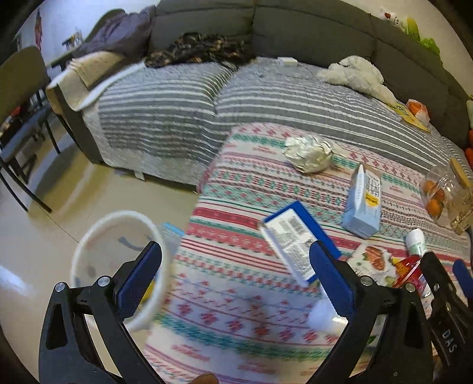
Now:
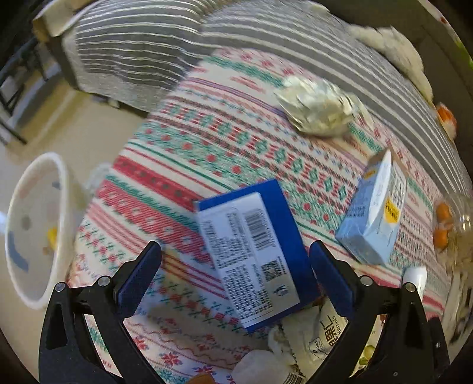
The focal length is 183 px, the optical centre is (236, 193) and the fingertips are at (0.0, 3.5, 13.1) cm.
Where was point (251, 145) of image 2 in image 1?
[278, 188]
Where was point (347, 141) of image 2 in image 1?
[333, 169]
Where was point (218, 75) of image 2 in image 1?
[244, 148]
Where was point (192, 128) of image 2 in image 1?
[242, 185]
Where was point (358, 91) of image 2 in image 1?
[334, 130]
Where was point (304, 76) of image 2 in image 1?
[296, 135]
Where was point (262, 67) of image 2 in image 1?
[269, 136]
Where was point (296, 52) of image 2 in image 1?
[286, 117]
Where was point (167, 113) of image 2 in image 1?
[221, 177]
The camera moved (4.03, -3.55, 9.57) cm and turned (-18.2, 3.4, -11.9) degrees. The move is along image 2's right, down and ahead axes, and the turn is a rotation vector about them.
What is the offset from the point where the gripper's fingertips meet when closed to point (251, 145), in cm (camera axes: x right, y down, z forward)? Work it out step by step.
Match in image 1: (278, 188)
Lens distortion: small
Without the rotation = (278, 188) rotated by (18.2, -3.4, 11.9) degrees = (275, 136)
Disparity in x = 275 - 251 = 24 px
Pixels from centre = 275 - 236 = 39 px
Depth = (focal length * move right - pixels from centre * move ahead) / disparity = (183 * 4.03 - 39 * 9.57) / 24 = (737.49 - 373.23) / 24 = 364.26 / 24 = 15.2 cm
Right of the camera = (x - centre x) * depth / focal length = (251 - 236) * 15.2 / 183 = 1.2 cm
Down from the camera = (y - centre y) * depth / focal length = (145 - 193) * 15.2 / 183 = -4.0 cm
From the fingertips = (right, down, depth) - fingertips = (1.2, -4.0, 15.2) - (0.0, 3.5, 13.1) = (1.2, -7.5, 2.1) cm
Would closing now pinch that exact spot? no
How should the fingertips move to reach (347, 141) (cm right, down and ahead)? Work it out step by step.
Match in image 1: (333, 169)
Lens distortion: too large to triangulate
Depth ~ 16.5 cm
Right of the camera ~ 11.9 cm
Down from the camera ~ -5.6 cm
From the fingertips = (right, down, depth) - fingertips = (11.9, -5.6, 16.5) - (0.0, 3.5, 13.1) = (11.9, -9.1, 3.4) cm
Would closing now pinch that exact spot? no
